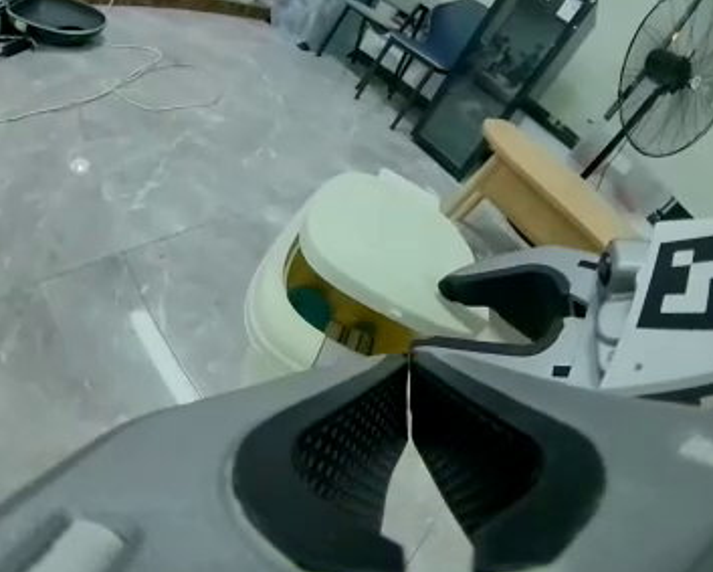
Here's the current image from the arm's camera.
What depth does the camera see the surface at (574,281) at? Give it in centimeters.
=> roughly 16.2 cm
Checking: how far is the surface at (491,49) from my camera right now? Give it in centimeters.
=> roughly 98.6 cm
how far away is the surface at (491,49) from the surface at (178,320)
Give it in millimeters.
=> roughly 1497 mm
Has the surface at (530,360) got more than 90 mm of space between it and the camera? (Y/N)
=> Y
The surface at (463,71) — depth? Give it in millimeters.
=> roughly 1117 mm
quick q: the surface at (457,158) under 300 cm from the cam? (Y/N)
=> Y
